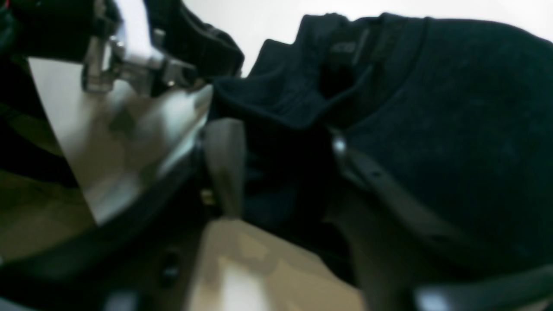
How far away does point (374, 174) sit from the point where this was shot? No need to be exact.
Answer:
around 80 millimeters
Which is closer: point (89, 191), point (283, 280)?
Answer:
point (283, 280)
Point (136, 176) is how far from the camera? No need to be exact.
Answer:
around 203 millimeters
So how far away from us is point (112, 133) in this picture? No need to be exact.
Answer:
around 217 millimeters
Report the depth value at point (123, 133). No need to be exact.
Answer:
around 215 millimeters
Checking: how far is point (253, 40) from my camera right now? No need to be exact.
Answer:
around 216 millimeters
